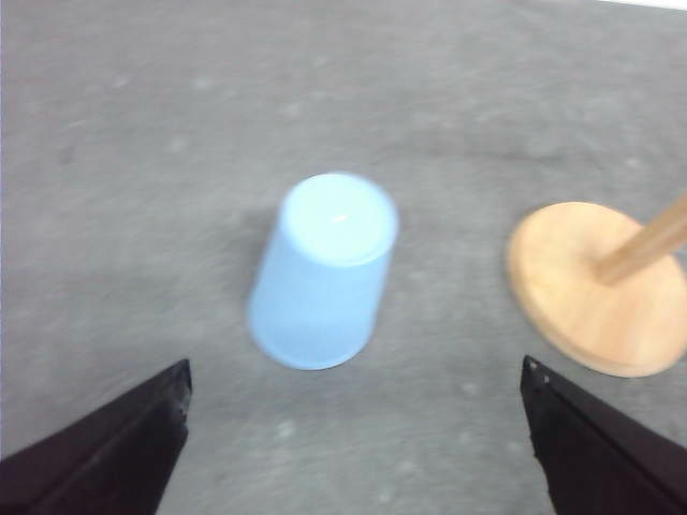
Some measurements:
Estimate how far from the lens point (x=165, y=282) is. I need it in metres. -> It's about 0.328 metres away.
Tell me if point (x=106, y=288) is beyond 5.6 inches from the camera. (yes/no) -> Yes.
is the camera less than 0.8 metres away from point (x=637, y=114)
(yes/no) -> Yes.
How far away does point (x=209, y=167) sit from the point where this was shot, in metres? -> That's 0.385 metres.
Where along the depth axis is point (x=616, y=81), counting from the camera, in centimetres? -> I'd estimate 56.0 centimetres.
